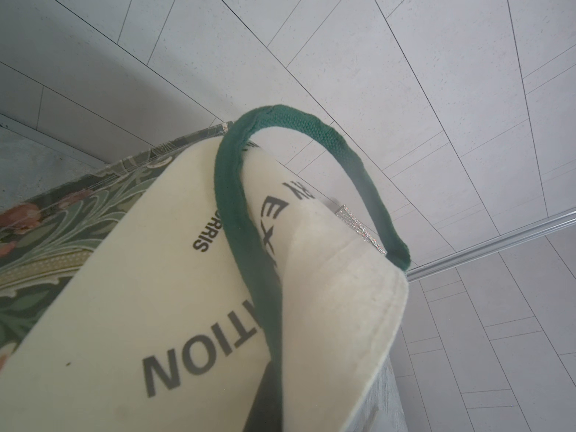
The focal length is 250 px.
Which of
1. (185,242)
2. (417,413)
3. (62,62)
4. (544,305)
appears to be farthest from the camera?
(417,413)

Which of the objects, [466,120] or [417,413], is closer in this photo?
[466,120]

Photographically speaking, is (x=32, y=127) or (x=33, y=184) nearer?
(x=33, y=184)

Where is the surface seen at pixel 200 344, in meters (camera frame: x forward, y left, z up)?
(0.101, 0.037, -0.050)

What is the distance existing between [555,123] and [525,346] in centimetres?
57.4

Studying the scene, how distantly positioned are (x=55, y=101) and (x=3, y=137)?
0.269 feet

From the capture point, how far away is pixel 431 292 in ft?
2.884

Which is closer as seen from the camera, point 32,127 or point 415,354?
point 32,127

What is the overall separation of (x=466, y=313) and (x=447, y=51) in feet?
2.505

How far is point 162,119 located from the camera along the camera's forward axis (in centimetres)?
41.6

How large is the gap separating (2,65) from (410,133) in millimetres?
623

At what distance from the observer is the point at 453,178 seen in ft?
1.839

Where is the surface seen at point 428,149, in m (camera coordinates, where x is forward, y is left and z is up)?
(0.491, -0.279, 0.123)

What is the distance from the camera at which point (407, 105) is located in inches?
16.59

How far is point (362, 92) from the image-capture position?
401 mm

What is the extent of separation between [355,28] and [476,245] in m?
0.775

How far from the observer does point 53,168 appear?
38.6 centimetres

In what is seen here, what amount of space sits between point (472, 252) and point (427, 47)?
0.695m

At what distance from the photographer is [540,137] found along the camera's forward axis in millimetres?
483

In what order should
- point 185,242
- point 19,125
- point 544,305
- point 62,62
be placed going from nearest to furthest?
point 185,242
point 62,62
point 19,125
point 544,305

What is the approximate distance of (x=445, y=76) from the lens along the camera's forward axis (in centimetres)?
38.6

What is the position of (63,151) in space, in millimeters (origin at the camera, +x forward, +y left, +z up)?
(412, 367, 98)

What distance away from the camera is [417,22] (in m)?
0.332
